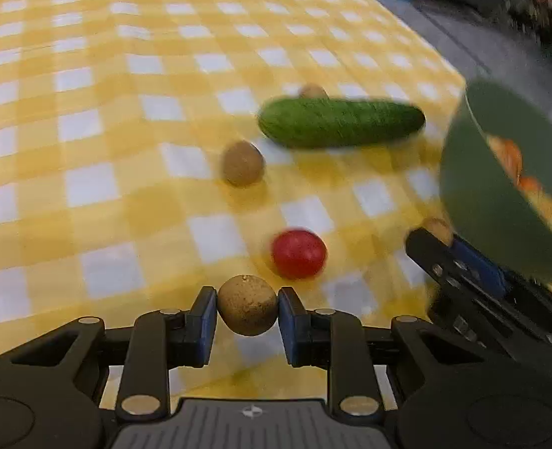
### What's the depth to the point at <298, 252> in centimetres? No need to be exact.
Roughly 20 cm

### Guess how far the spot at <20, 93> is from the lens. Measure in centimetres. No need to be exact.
Roughly 22 cm

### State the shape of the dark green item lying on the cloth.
It is long and cylindrical with rounded ends.

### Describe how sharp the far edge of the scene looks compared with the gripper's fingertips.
Softer and blurrier

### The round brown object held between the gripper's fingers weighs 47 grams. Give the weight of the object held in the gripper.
47 grams

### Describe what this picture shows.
A black gripper holds a small round brown object above a yellow and white checked cloth, with a green cucumber-like item, a red round item, other small brown items and part of a green container nearby.

